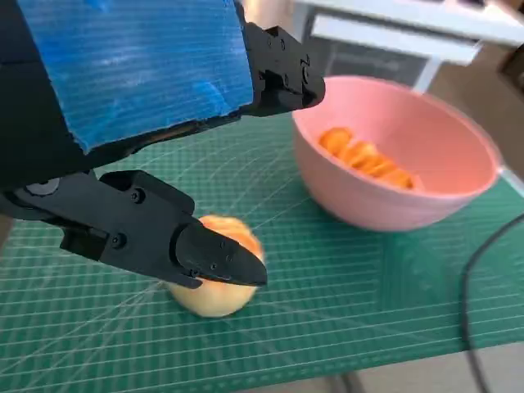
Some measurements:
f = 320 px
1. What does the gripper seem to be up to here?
It seems to be picking up a small, round, bread-like item, perhaps to put it in the bowl.
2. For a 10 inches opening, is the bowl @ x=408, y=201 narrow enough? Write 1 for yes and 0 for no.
1
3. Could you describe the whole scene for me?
A black gripper with a patch of blue tape reaches over a green mat towards a round, golden and cream item. Behind it sits a pink bowl with some orange-golden pieces inside. The background is blurry, with a white piece of furniture and a dark cable at the right.
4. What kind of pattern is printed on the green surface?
A grid of thin, pale lines
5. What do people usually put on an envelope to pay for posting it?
A postage stamp
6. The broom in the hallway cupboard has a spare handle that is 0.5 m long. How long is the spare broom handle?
0.5 m
